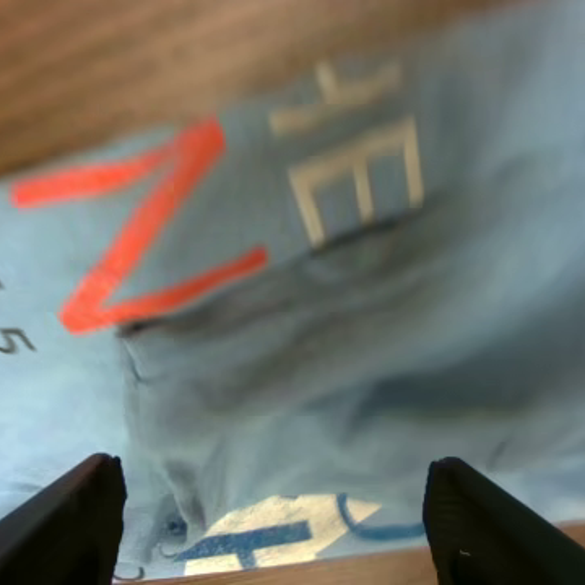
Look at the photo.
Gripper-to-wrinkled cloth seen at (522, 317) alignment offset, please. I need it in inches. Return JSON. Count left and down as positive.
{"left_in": -2.7, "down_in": -0.2}
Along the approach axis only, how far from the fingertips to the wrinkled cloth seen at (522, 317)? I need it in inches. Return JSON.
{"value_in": 2.2}
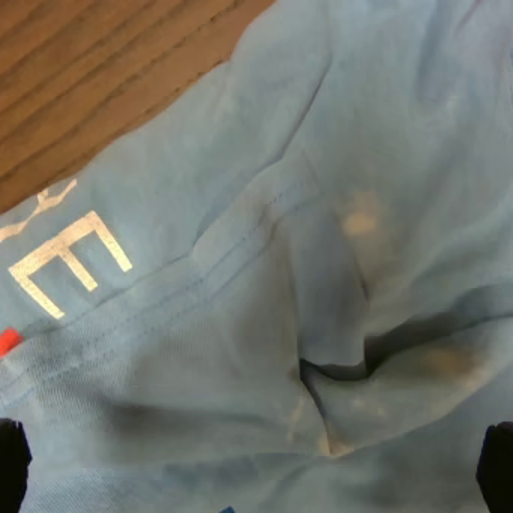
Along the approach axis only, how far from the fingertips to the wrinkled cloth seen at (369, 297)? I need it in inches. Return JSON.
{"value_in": 2.8}
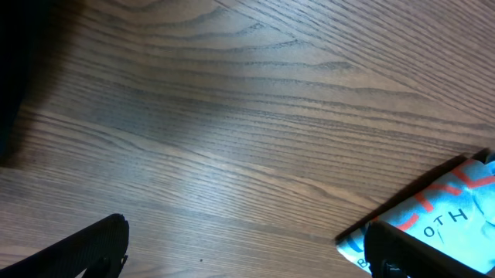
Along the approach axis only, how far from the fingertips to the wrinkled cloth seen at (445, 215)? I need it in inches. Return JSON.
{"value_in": 5.0}
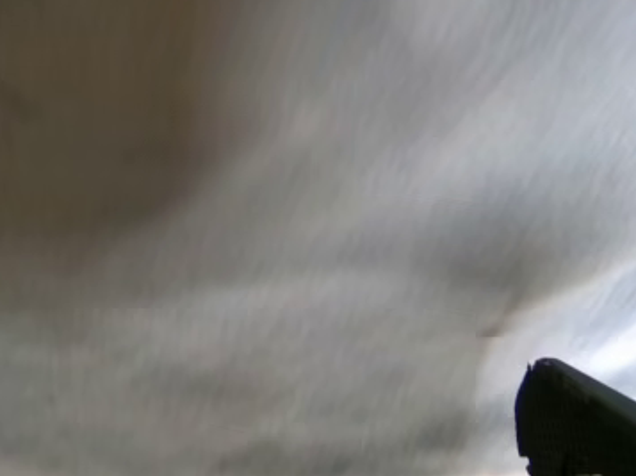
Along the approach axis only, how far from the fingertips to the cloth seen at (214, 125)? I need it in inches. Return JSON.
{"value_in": 0.5}
